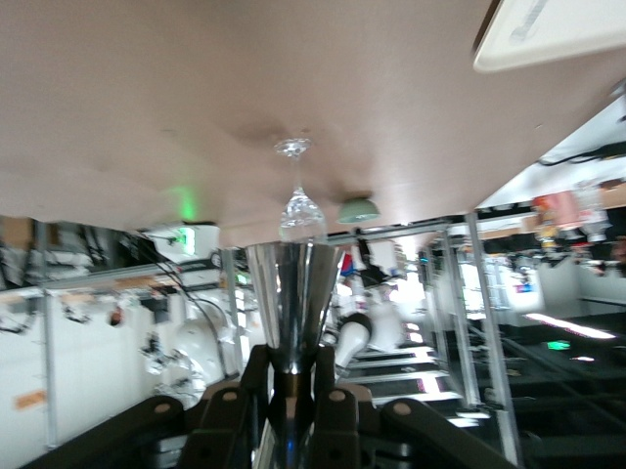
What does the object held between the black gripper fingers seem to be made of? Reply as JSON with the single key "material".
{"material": "metal"}
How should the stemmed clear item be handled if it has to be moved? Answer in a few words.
Gently, since it looks fragile.
I need the actual distance from point 184,61 to the shiny metal cup seen at 292,304, not the on-screen one. Answer in centimetres. Use a full sentence.
The direct distance between point 184,61 and the shiny metal cup seen at 292,304 works out to 33.4 cm.
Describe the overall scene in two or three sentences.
The view appears upside down, with a pale tabletop across the top of the picture and a black gripper at the bottom holding a shiny metal cup-like object. A clear stemmed glass and a small green item are on the table. The blurry background shows a cluttered workshop or lab with metal frames, cables and white equipment.
